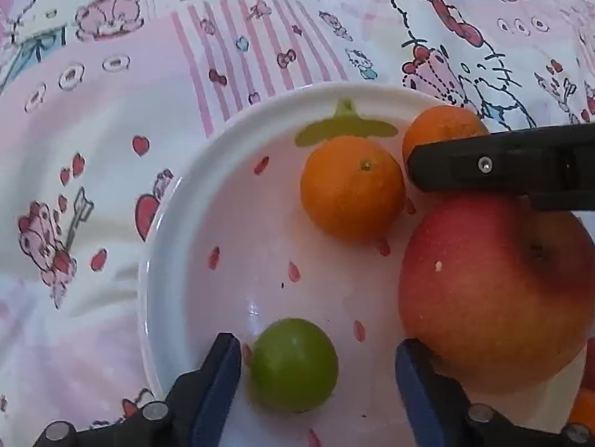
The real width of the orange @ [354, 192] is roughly 4 centimetres.
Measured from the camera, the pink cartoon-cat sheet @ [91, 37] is 14 centimetres away.
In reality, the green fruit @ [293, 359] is 3 centimetres wide.
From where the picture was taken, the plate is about 14 centimetres away.
